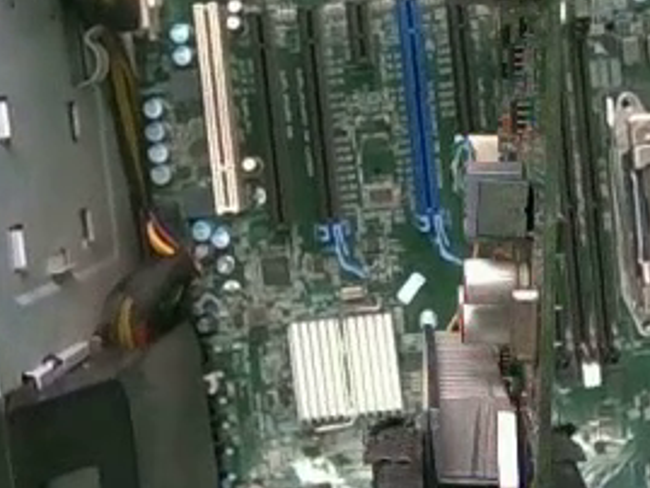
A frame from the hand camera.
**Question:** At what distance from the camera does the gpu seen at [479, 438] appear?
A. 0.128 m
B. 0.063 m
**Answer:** A

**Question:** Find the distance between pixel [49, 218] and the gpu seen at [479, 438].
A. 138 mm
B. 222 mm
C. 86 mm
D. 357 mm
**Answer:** B

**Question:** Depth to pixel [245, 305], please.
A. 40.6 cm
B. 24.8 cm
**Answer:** A

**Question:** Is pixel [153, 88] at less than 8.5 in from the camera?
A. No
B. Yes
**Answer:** A

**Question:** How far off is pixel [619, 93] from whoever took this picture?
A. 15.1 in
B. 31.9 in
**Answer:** A

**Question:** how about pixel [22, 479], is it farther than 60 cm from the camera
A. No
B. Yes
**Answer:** A

